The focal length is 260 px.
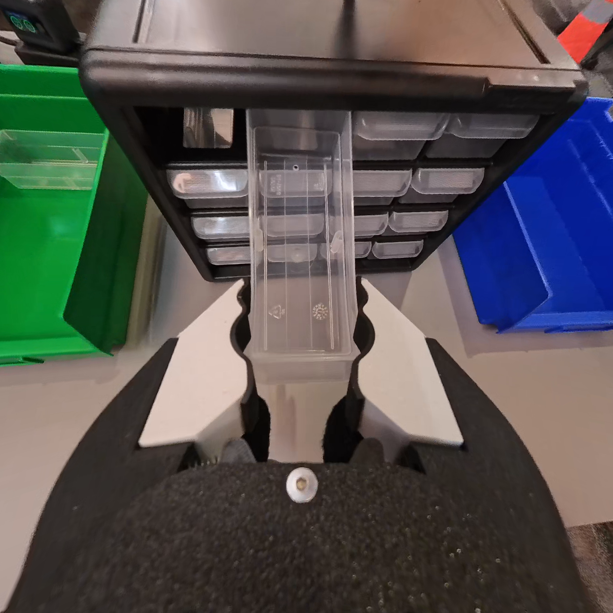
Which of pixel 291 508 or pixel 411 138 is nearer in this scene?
pixel 291 508

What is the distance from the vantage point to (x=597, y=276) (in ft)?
1.156

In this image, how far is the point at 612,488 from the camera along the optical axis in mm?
269

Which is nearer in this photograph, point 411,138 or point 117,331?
point 411,138

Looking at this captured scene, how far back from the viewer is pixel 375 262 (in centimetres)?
31.7

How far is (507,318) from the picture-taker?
0.906 feet

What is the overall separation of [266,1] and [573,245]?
48.4 cm

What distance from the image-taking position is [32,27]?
36.0cm

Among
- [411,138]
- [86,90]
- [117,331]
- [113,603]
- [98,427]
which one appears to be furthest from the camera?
[117,331]

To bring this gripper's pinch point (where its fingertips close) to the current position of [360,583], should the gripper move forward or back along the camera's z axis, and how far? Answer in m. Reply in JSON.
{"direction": "back", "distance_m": 0.114}

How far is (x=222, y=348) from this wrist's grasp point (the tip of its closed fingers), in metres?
0.077

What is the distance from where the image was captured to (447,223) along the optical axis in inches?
9.72

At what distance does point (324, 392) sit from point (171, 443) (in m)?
0.232

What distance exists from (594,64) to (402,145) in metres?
2.931

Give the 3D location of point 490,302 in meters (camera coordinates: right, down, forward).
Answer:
(0.216, -0.005, 0.302)

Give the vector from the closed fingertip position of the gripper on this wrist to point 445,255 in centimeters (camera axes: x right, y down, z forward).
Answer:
(19.2, -5.5, 20.3)

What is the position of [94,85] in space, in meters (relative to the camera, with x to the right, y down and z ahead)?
(-0.098, -0.102, 0.119)

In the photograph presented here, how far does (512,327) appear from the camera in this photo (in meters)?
0.267

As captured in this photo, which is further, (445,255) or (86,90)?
(445,255)

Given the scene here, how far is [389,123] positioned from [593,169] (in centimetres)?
41.6

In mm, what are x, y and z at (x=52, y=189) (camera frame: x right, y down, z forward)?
(-327, -151, 332)

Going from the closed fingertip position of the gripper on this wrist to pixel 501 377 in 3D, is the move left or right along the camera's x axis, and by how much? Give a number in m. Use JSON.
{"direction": "right", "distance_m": 0.228}

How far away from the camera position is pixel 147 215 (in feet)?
1.098

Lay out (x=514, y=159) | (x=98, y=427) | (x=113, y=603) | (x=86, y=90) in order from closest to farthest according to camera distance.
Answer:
(x=113, y=603)
(x=98, y=427)
(x=86, y=90)
(x=514, y=159)

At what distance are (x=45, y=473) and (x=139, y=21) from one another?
0.344 meters

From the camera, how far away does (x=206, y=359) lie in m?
0.083

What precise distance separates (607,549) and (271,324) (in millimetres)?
1404
